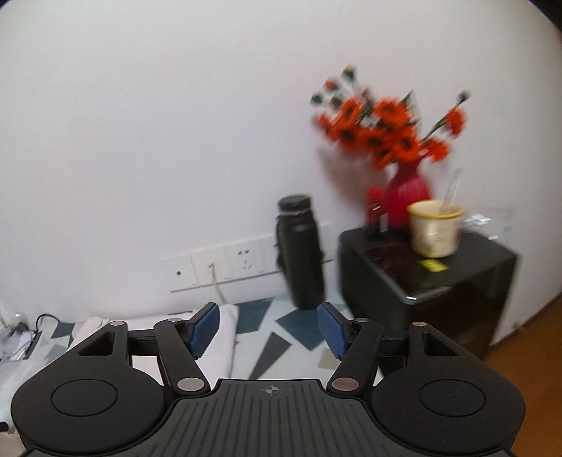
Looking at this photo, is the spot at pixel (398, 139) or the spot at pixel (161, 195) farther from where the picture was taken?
The spot at pixel (161, 195).
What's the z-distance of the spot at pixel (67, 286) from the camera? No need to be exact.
627 mm.
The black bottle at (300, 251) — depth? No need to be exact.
546 mm.
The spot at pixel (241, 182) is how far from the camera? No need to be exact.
582 mm.
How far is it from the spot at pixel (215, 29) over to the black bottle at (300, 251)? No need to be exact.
550 mm.
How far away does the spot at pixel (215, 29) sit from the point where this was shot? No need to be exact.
452 mm.
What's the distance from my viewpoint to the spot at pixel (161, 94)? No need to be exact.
497 mm.
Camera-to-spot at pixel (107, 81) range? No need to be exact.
465 mm.
